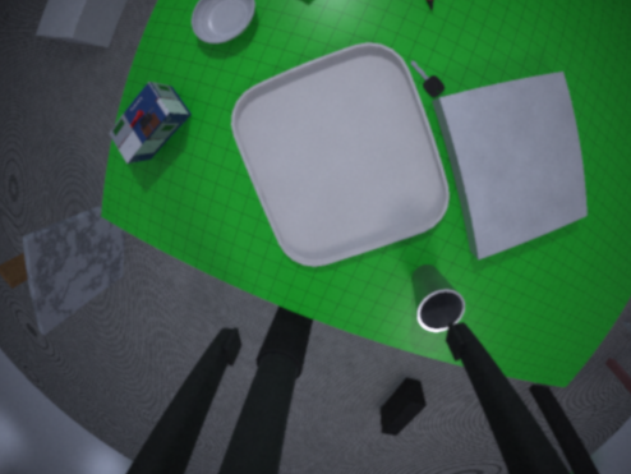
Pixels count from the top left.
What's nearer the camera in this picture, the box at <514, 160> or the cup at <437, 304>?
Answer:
box
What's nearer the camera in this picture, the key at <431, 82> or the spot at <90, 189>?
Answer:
key at <431, 82>
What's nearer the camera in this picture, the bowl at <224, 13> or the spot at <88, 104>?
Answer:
bowl at <224, 13>
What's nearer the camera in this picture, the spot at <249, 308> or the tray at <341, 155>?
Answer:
tray at <341, 155>
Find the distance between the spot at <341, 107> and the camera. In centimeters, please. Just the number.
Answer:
37.5
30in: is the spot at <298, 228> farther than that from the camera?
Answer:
No.
